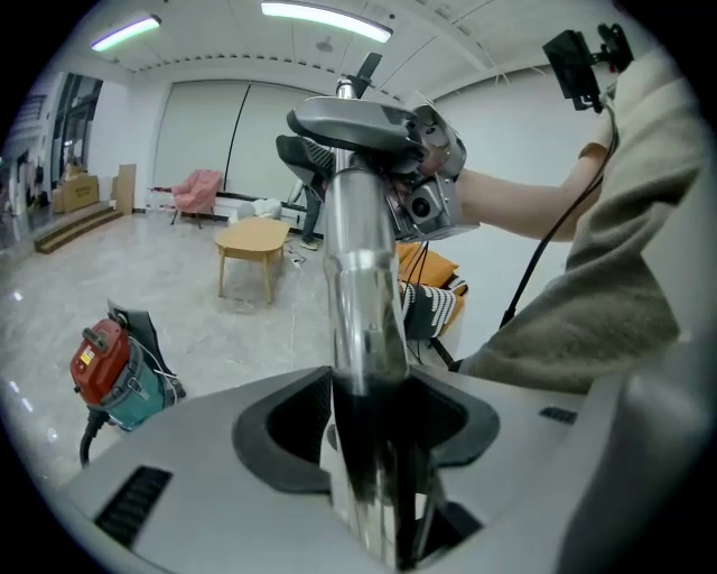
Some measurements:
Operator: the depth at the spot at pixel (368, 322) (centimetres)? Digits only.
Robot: 9.4
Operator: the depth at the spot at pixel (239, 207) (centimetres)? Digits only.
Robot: 215.9
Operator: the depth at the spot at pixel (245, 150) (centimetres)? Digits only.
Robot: 211.4
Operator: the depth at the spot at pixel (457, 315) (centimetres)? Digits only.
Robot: 119.7
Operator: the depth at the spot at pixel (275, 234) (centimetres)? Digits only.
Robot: 133.8
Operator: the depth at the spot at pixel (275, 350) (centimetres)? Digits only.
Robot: 93.9
